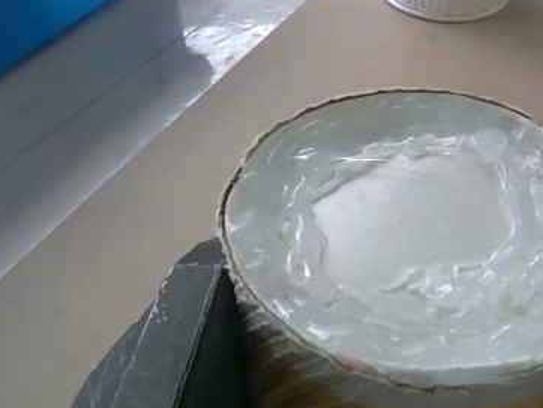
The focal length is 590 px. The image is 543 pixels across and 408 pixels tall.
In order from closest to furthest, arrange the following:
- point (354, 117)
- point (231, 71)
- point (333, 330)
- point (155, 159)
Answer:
1. point (333, 330)
2. point (354, 117)
3. point (155, 159)
4. point (231, 71)

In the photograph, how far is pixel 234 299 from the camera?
0.262ft

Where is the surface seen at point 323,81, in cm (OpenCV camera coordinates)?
(2.1, -5.0, 23.9)

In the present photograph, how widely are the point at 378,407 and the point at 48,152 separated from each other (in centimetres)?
18.6

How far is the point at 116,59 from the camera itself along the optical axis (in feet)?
0.871

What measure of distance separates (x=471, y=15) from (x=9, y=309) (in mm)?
218

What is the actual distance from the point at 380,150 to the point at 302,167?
1.2cm

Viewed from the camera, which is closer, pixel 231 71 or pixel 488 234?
pixel 488 234

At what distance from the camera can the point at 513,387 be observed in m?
0.062

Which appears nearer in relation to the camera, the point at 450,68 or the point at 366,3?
the point at 450,68

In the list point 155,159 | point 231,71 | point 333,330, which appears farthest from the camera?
point 231,71

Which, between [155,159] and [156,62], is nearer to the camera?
[155,159]

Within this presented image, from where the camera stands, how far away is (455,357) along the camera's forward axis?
6.3 cm

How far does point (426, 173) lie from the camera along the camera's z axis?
8.5 cm

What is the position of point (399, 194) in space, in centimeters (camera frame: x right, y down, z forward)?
(1.8, -0.1, 8.3)

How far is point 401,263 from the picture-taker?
0.074 m

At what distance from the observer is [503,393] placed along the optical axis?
6.2 centimetres

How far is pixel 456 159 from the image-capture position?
0.085m

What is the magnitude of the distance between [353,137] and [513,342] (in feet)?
0.130

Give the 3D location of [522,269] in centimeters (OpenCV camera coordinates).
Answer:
(3.2, 0.8, 7.1)

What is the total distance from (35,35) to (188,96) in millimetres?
72

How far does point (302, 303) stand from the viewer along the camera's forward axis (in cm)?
7.0

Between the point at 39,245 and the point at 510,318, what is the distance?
15.5cm
